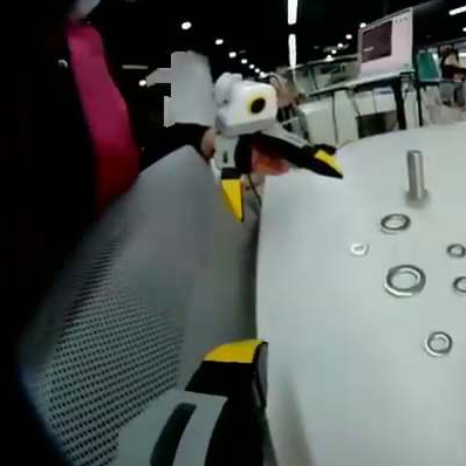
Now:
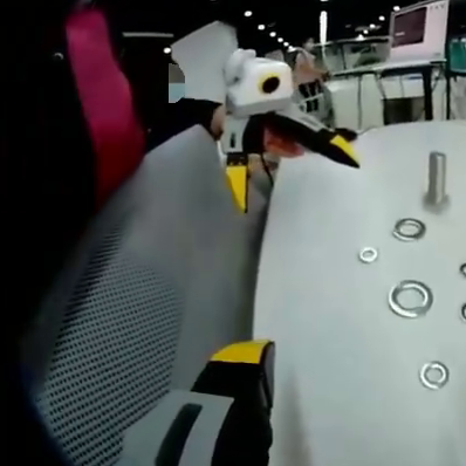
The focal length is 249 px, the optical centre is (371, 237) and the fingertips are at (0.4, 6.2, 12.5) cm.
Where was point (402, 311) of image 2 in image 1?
[398, 292]
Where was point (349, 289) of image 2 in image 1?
[345, 280]
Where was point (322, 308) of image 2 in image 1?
[320, 300]
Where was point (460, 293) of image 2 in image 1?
[450, 270]
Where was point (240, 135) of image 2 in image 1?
[232, 152]
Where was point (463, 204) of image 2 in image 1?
[443, 198]
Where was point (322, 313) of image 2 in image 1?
[321, 304]
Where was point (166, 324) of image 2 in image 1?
[169, 327]
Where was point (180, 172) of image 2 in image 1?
[176, 187]
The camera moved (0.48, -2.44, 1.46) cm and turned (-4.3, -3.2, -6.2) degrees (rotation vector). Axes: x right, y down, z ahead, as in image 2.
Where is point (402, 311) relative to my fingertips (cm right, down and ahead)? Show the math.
Match in image 1: (398, 292)
Lens distortion: small
With the camera's turn undone = (398, 292) rotated by (4.3, 3.2, 6.2) degrees = (407, 276)
Disparity in y = 276 - 311 = -35 px
Pixels from centre = 276 - 237 = 39 px
Depth = (focal length · move down - pixels from centre · move ahead) / disparity = (249 · (-2.44) - 39 · 1.46) / (-35) = (-607.56 - 56.94) / (-35) = -664.5 / (-35) = 19.0 cm
Right of the camera ≈ 2.5 cm
Down from the camera ≈ 5.8 cm
Offset = (right, down, depth) - fingertips = (2.5, 5.8, 19.0) - (0.4, 6.2, 12.5) = (2.1, -0.4, 6.5) cm
Between the fingers? no
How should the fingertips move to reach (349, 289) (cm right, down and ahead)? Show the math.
Match in image 1: (345, 280)
Lens distortion: small
With the camera's turn undone = (345, 280) rotated by (4.3, 3.2, 6.2) degrees = (356, 259)
Disparity in y = 259 - 289 = -30 px
Pixels from centre = 259 - 237 = 22 px
Depth = (focal length · move down - pixels from centre · move ahead) / disparity = (249 · (-2.44) - 22 · 1.46) / (-30) = (-607.56 - 32.12) / (-30) = -639.68 / (-30) = 21.3 cm
Right of the camera = (x - centre x) · depth / focal length = (349 - 371) · 21.3 / 249 = -1.9 cm
Down from the camera = (y - centre y) · depth / focal length = (289 - 237) · 21.3 / 249 = 4.4 cm
Offset = (right, down, depth) - fingertips = (-1.9, 4.4, 21.3) - (0.4, 6.2, 12.5) = (-2.3, -1.8, 8.8) cm
Between the fingers? no
